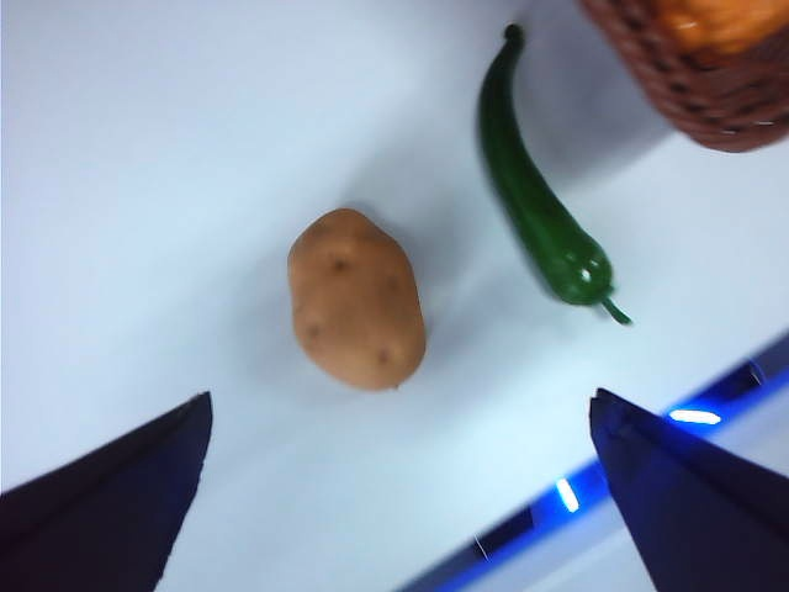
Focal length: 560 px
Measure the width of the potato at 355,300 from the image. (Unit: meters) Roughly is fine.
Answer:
0.06 m.
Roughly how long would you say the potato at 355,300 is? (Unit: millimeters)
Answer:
91 mm.
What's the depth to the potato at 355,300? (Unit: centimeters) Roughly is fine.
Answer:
25 cm.
